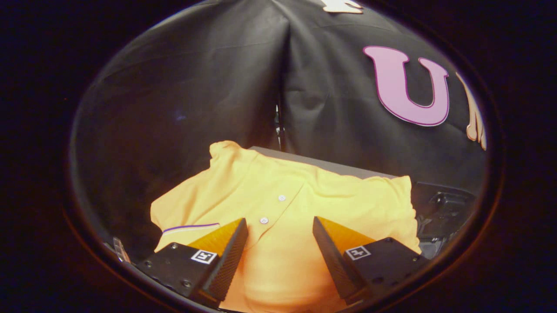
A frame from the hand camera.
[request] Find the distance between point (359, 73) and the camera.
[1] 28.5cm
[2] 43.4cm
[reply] 1
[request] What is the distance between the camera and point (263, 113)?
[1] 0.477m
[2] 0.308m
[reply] 1
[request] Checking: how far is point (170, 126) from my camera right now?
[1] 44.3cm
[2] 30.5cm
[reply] 2
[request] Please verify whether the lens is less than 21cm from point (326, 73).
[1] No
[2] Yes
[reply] 1
